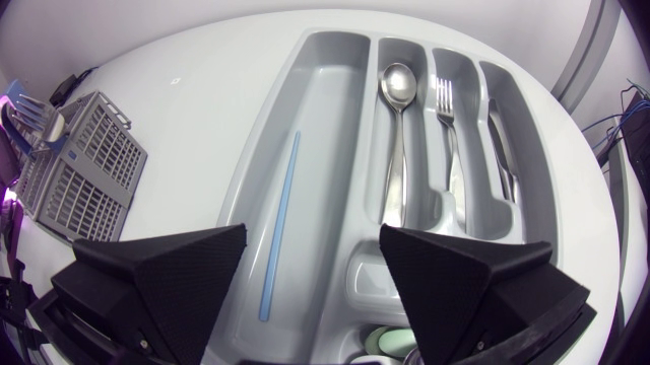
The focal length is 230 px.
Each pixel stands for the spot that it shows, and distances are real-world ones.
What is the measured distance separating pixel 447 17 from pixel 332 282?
603mm

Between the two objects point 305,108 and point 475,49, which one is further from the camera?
point 475,49

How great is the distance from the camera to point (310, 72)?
0.893ft

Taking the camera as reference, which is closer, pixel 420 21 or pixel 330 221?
pixel 330 221

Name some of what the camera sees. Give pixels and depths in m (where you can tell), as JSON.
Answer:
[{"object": "fork", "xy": [445, 107], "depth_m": 0.233}, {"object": "grey drawer organizer", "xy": [245, 173], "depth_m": 0.160}, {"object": "basket", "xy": [81, 162]}, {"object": "knife", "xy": [501, 142], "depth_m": 0.206}, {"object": "spoon", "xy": [397, 122], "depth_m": 0.221}]

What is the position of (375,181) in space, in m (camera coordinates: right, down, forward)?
(0.052, 0.010, 0.198)

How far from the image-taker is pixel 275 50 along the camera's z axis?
33.7 centimetres

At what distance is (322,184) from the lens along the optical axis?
0.667 ft

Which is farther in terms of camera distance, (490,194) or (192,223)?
(192,223)

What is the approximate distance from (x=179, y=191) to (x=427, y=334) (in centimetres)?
24.2

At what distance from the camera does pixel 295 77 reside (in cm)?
22.6

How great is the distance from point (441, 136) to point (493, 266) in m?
0.21

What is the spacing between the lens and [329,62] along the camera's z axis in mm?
281

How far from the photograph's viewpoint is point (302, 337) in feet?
0.45

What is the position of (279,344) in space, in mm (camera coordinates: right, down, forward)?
(-27, 130, 135)

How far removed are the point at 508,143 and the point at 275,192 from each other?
10.64 inches

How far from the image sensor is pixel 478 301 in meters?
0.04

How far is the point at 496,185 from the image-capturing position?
0.528 ft
